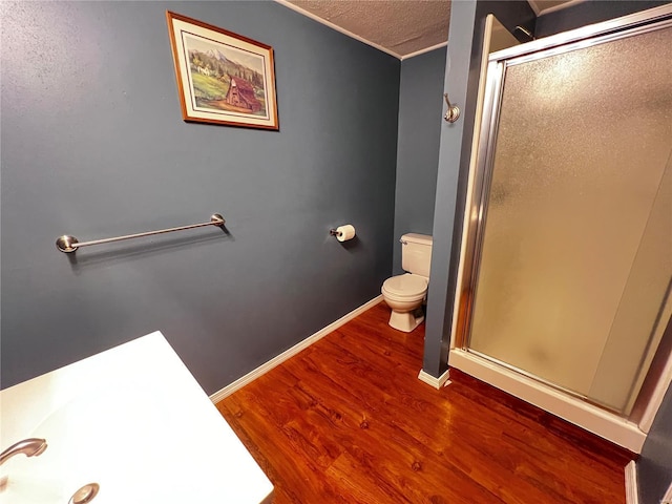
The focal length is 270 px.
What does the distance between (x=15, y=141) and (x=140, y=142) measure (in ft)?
1.13

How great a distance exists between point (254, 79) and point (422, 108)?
1.39 metres

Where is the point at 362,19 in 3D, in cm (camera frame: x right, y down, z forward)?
(16, -139, 161)

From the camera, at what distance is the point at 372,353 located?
1968 millimetres

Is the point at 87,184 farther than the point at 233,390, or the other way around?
the point at 233,390

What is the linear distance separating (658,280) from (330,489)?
1591mm

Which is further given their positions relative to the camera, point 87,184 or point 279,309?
point 279,309

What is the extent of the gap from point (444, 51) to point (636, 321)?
2.00 m

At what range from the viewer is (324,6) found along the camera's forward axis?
1.46 m

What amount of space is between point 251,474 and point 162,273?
101cm

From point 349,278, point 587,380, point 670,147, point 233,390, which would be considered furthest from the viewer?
point 349,278

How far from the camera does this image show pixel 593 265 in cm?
120

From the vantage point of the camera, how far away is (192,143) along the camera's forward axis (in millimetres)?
1240

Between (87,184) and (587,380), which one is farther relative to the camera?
(587,380)

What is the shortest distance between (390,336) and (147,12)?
89.3 inches

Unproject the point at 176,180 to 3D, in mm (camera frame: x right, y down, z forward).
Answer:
(-726, -328, 1226)

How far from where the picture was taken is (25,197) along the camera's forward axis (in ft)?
2.97

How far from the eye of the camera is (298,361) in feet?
6.22

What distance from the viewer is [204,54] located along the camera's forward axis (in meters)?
1.19

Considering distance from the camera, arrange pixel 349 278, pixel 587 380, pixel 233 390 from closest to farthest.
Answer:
pixel 587 380 → pixel 233 390 → pixel 349 278

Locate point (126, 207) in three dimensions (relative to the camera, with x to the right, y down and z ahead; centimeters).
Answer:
(-87, -18, 111)

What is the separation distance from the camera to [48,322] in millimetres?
1005

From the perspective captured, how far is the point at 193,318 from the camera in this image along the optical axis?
1394mm
